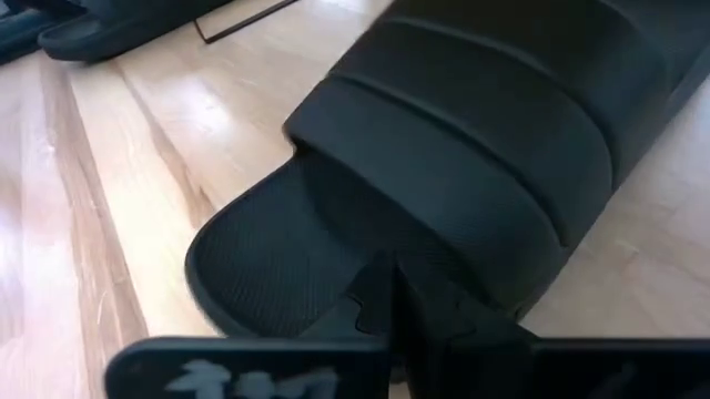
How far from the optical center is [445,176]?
10.3cm

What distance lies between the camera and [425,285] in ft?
0.255

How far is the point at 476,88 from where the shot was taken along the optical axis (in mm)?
112

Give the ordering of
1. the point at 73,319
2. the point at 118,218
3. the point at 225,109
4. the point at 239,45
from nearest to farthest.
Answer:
the point at 73,319, the point at 118,218, the point at 225,109, the point at 239,45

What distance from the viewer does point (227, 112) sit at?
0.242 meters

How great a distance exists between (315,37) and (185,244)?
8.11 inches

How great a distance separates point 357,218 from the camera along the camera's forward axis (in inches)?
4.96

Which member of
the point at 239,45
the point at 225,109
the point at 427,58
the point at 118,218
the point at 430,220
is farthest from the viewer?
the point at 239,45

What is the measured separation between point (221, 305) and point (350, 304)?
6.6 centimetres

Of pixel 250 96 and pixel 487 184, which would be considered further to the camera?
pixel 250 96

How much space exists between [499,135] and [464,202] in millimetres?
23

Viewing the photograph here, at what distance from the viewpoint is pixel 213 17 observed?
0.388 metres

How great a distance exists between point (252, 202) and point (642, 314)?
13.9cm

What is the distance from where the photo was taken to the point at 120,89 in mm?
308

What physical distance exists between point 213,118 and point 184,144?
0.028m

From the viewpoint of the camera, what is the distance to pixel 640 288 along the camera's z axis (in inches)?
4.42

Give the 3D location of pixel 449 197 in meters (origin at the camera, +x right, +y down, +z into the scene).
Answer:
(0.026, -0.001, 0.100)

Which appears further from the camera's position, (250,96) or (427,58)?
(250,96)

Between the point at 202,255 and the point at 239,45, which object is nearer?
the point at 202,255

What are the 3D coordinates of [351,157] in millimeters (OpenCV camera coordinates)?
(-2, -14, 117)

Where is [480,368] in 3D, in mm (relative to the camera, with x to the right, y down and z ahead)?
(16, 22, 46)

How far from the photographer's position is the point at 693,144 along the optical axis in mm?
143

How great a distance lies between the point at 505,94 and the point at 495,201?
0.116ft
